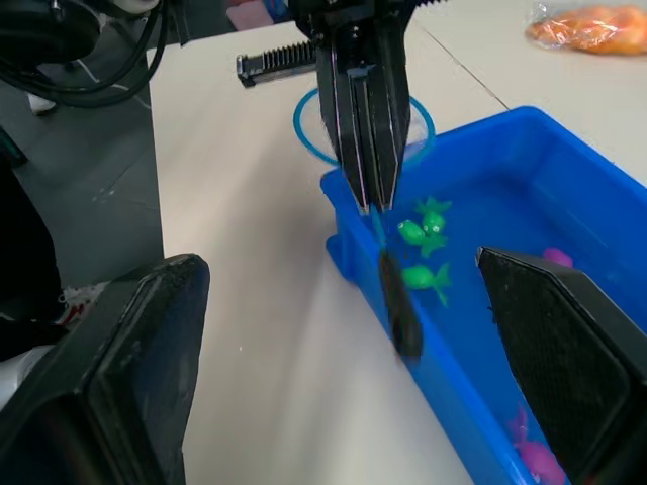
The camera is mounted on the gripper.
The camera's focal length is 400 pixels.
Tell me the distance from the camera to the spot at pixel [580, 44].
Roughly 507 mm.
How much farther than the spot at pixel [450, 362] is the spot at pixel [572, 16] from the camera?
The spot at pixel [572, 16] sits 325 mm further back.
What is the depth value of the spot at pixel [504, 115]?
307 mm.
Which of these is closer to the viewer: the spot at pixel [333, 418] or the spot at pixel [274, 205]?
That would be the spot at pixel [333, 418].
